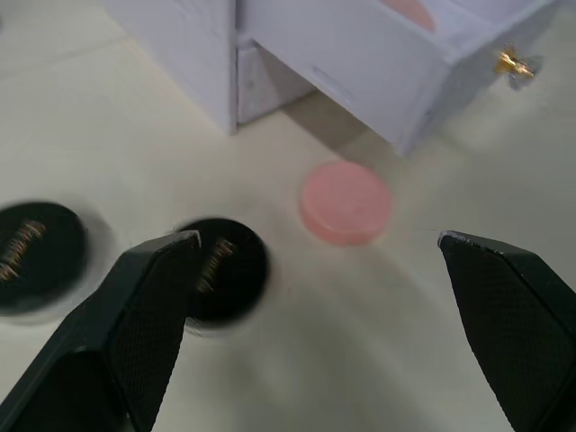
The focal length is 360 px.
<question>Camera-to-spot at pixel (12, 254) range? (in inches) Return JSON.</question>
<answer>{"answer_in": 5.8}</answer>
<question>what depth is the spot at pixel (373, 299) at
(in inches) Return JSON.</question>
<answer>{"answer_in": 7.1}</answer>
<question>Between the spot at pixel (373, 299) and the spot at pixel (12, 254), how far is it? (in inches) Return JSON.</question>
<answer>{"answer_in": 6.5}</answer>
<question>closest to cam between the spot at pixel (423, 82) and the spot at pixel (222, 30)? Return JSON.</question>
<answer>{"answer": "spot at pixel (423, 82)"}</answer>
<question>I need the actual distance from the spot at pixel (423, 82) to the spot at pixel (222, 30), not the on-screen one. (in inches) Return JSON.</question>
<answer>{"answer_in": 4.2}</answer>
<question>Depth estimate for the spot at pixel (220, 240), please. (in inches) Return JSON.</question>
<answer>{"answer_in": 6.4}</answer>
<question>What is the direct line distance between the spot at pixel (355, 316) and the spot at pixel (235, 224)? (in inches) Return JSON.</question>
<answer>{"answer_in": 2.9}</answer>
